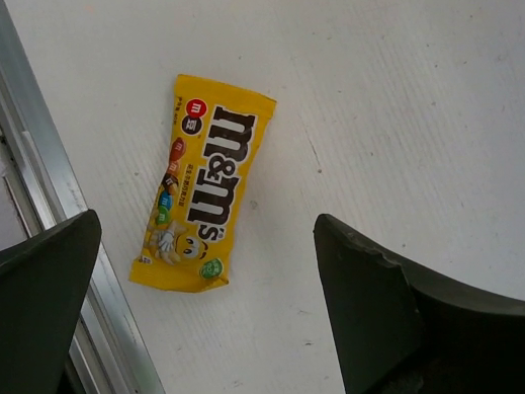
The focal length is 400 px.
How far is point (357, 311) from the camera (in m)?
0.104
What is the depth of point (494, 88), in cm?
24.5
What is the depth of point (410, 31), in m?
0.248
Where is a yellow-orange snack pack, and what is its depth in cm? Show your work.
Pixel: (221, 119)
Endpoints: (176, 290), (227, 85)
Span in pixels = √((227 − 176)² + (290 − 85)²) = 211 px
Actual span ≈ 13.4 cm
Distance from the camera = focal length × actual span ÷ span in pixels = 400 × 13.4 ÷ 211 = 25.4 cm
